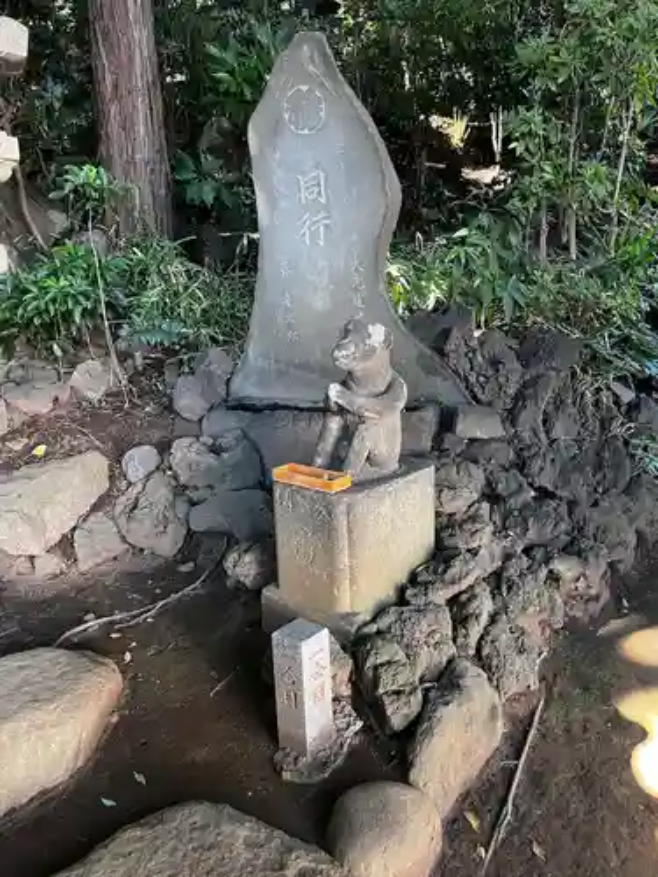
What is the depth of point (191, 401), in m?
4.762
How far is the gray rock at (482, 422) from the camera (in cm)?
441.2
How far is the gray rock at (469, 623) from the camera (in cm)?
338.9
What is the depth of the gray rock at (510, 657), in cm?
333.8
